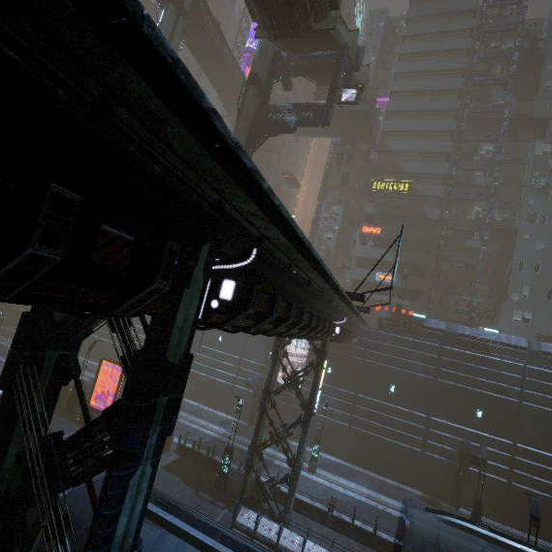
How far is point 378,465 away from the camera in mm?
26632

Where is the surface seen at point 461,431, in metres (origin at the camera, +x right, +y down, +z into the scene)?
(14.92, 12.54, 25.14)

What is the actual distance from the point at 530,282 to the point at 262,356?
32.1m

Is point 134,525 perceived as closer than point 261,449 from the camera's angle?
Yes

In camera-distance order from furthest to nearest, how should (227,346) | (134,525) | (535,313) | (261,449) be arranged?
(535,313), (227,346), (261,449), (134,525)

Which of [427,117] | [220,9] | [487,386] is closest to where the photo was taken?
[487,386]

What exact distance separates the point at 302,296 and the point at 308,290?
0.29 m

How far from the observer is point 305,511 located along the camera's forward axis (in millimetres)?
18005

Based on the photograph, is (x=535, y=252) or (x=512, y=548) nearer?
(x=512, y=548)

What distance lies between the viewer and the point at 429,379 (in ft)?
87.4

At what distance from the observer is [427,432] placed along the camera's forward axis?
25904 mm

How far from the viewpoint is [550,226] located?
37.1 m

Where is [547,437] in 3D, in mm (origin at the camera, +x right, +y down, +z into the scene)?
(20428, 12141, 23575)

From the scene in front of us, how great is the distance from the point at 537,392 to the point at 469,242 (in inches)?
807

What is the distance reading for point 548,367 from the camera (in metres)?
24.7

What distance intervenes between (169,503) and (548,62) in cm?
6034

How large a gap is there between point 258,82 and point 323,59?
266 inches

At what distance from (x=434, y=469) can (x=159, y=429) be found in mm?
28666

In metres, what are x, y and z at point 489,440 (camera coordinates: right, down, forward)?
(16.70, 12.94, 24.45)

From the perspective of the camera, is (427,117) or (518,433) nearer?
(518,433)

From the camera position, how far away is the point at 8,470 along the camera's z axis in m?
5.21

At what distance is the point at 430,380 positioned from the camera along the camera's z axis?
87.3ft

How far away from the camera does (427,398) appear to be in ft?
87.2
